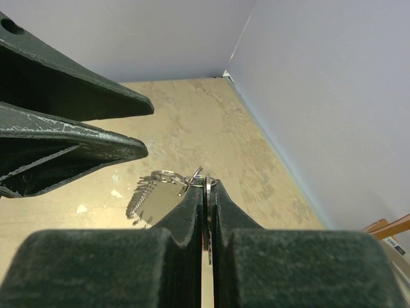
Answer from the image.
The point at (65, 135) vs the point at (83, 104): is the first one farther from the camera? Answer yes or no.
no
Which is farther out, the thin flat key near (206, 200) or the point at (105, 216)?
the point at (105, 216)
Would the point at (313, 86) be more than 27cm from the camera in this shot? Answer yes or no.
yes
